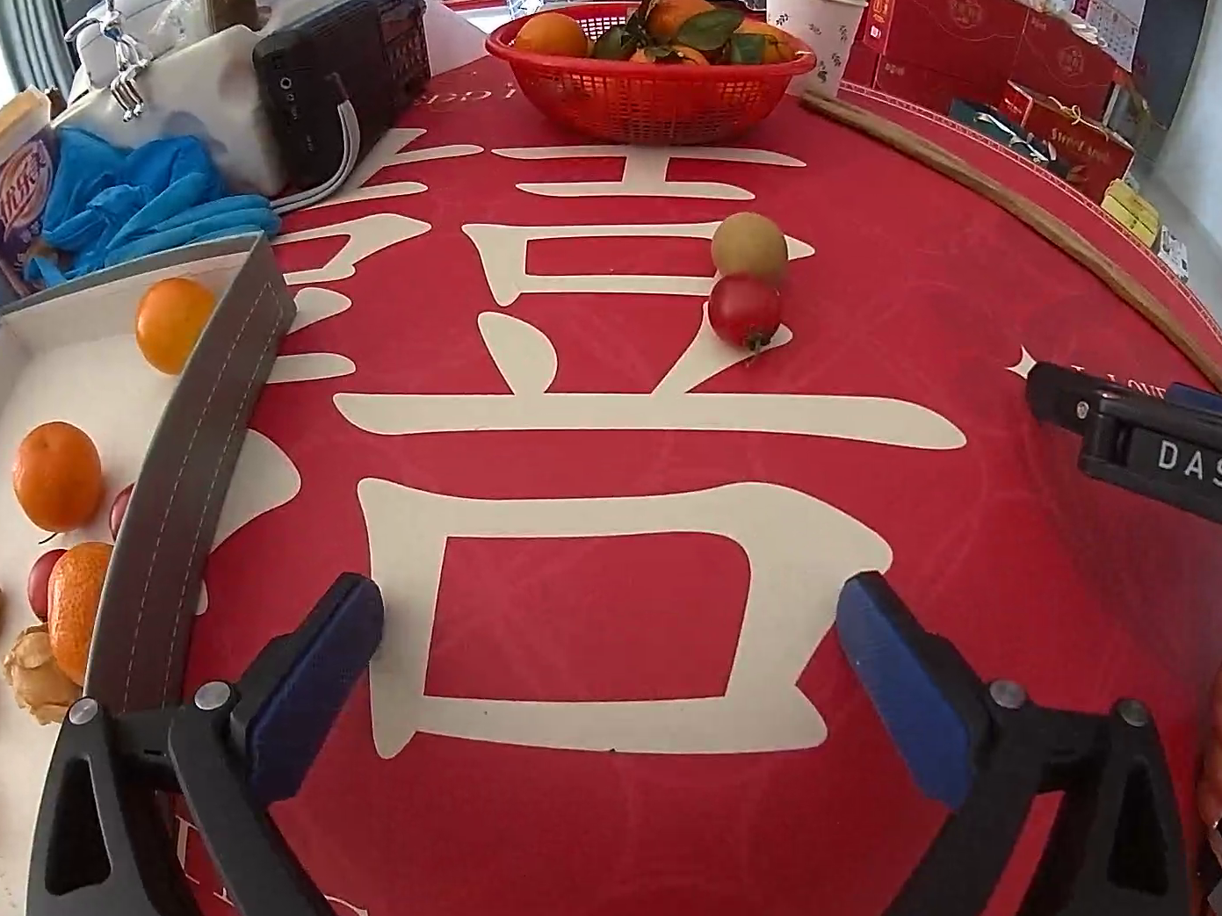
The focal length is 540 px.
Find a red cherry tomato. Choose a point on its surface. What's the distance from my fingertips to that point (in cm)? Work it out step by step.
Where the fingertips would meet: pixel (606, 566), depth ~ 13.1 cm
Red cherry tomato: pixel (742, 310), depth ~ 14.4 cm
Forward = object depth - fingertip depth = 14.4 - 13.1 = 1.3 cm
Right of the fingertips ~ 3.8 cm
Down from the fingertips ~ -6.7 cm
Total distance = sqrt(forward**2 + right**2 + down**2) = sqrt(1.3**2 + 3.8**2 + (-6.7)**2) = 7.8 cm
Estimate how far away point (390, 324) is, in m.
0.165
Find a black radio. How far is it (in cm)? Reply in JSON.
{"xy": [350, 68], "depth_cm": 19.8}
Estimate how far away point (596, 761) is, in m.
0.093
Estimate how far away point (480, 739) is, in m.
0.095
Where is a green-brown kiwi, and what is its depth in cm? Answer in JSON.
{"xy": [749, 246], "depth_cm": 15.5}
